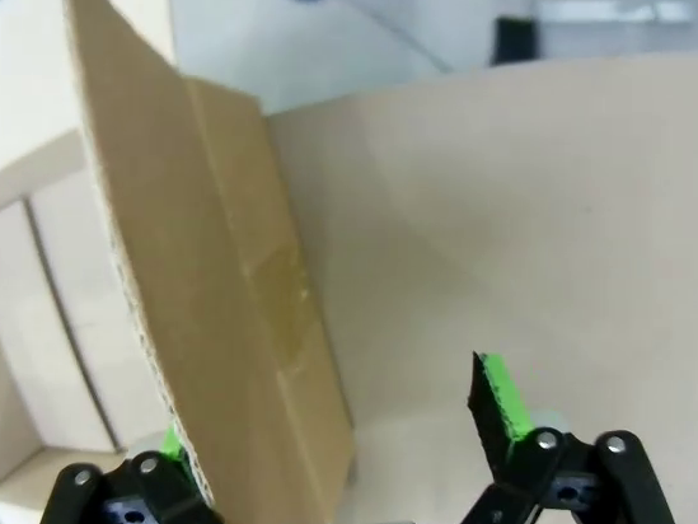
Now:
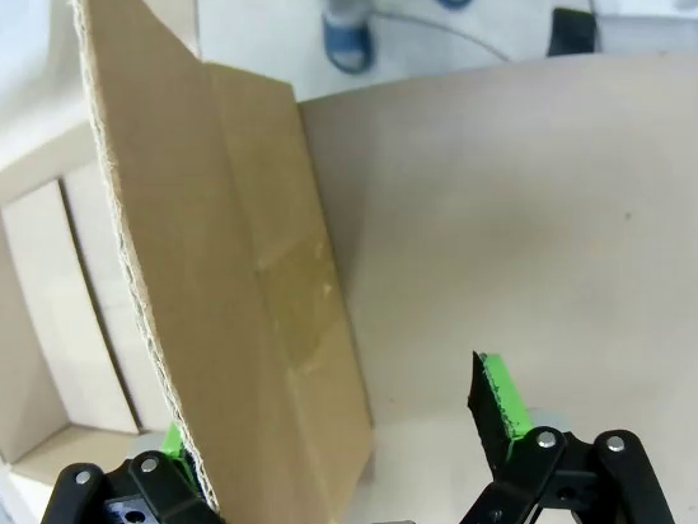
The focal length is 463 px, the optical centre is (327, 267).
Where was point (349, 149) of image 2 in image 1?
[315, 159]
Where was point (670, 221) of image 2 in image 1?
[629, 215]
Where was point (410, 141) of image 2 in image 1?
[374, 150]
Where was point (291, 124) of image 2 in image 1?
[261, 137]
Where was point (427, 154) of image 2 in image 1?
[392, 162]
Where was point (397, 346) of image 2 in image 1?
[370, 349]
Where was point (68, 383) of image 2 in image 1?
[40, 405]
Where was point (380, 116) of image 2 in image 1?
[345, 126]
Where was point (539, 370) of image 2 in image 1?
[510, 364]
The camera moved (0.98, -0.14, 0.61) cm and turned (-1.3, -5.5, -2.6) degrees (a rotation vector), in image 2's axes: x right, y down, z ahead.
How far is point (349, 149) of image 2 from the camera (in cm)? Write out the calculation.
Same point in image 1: (315, 159)
Lens distortion: small
With the camera's turn undone = (315, 159) rotated by (1.3, 5.5, 2.6) degrees = (365, 148)
Disparity in x = 365 - 349 = 16 px
Pixels from centre = 365 - 327 = 38 px
Depth = (focal length * move right - pixels from centre * move ahead) / disparity = (463 * 0.98 - 38 * 0.61) / 16 = (453.74 - 23.18) / 16 = 430.56 / 16 = 26.9 cm
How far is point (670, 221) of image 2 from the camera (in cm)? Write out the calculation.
Same point in image 1: (629, 215)
Lens distortion: too large to triangulate
Estimated depth: about 21.8 cm
